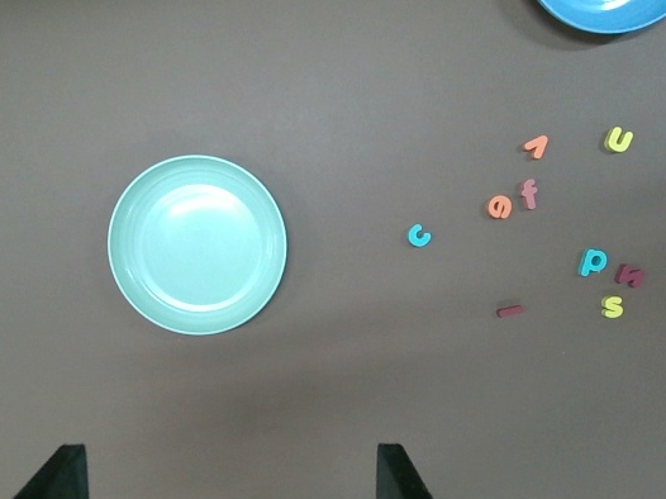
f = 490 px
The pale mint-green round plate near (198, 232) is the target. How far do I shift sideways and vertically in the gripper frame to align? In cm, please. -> The in-plane displacement from the gripper axis to the pale mint-green round plate near (198, 232) amounts to 6.6 centimeters left and 6.9 centimeters up.
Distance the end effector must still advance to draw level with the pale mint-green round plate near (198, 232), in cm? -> Estimated 39.9 centimeters.
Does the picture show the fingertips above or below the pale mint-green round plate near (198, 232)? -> The fingertips appear below the pale mint-green round plate near (198, 232) in the picture.
